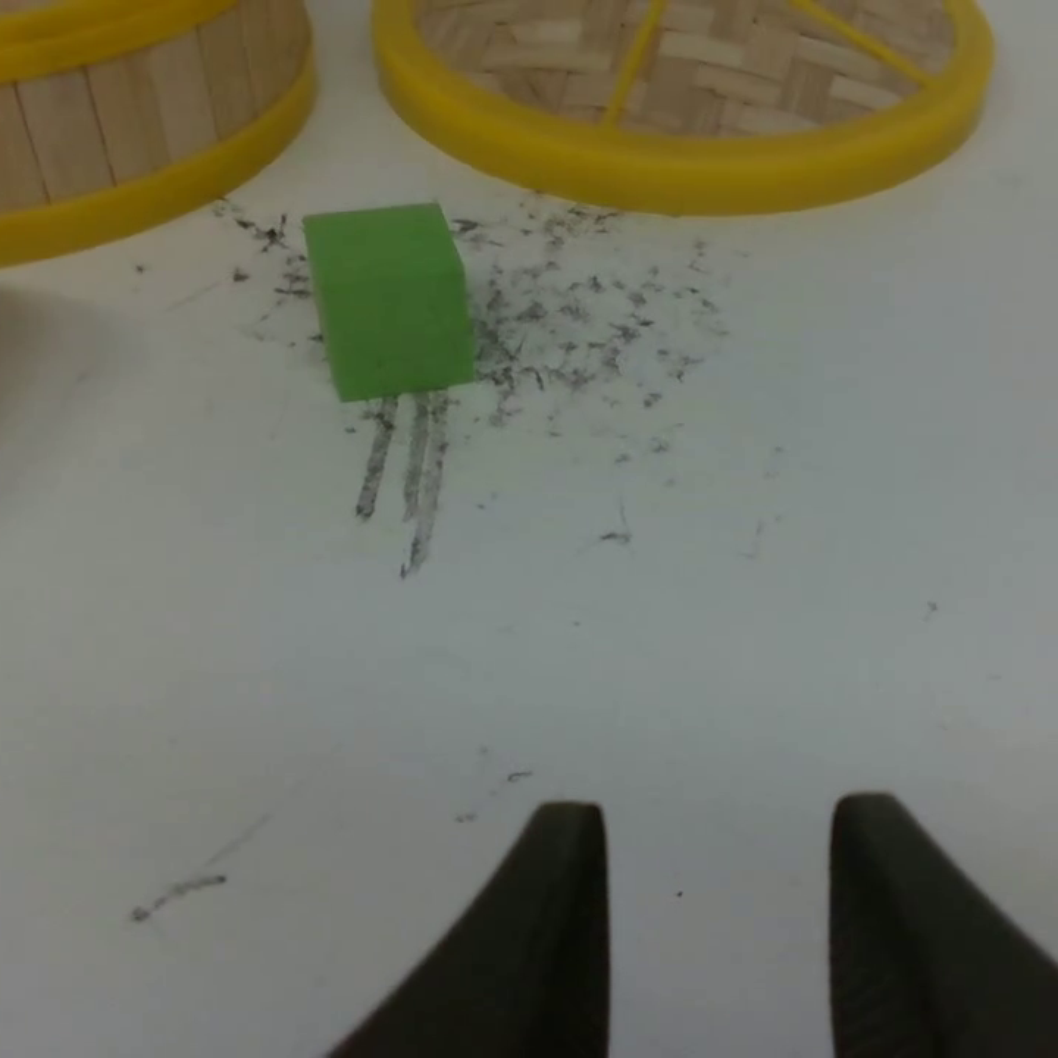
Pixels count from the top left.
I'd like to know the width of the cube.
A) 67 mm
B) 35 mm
B
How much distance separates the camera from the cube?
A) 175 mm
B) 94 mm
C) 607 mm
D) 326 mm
D
